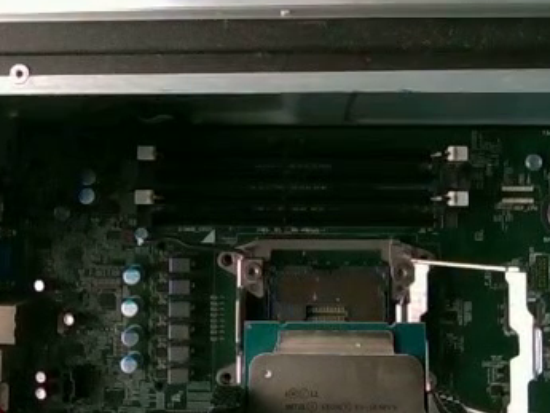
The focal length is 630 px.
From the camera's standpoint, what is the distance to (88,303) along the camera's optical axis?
0.310 metres

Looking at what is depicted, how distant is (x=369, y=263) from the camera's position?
30.1 cm

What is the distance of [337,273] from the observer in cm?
30.0

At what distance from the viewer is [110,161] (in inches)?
12.21

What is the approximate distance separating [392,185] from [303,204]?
0.142ft

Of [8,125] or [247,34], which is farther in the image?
[8,125]

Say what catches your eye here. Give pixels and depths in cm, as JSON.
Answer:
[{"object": "cpu cover", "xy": [522, 346], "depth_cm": 24.6}]

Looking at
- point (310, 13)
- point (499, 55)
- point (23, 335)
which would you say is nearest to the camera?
point (499, 55)

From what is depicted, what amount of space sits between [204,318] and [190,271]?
0.075 ft

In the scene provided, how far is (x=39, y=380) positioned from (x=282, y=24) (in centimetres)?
22.3

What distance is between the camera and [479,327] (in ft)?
0.981

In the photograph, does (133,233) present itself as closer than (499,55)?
No

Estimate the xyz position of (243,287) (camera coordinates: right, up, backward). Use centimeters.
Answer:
(-1.5, -3.8, -30.0)

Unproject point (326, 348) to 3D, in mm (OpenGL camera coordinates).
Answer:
(13, -35, -158)

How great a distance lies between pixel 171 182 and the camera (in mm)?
305

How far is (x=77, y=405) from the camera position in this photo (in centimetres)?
31.1

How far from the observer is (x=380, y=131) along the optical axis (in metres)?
0.301

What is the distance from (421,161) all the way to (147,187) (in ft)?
0.422
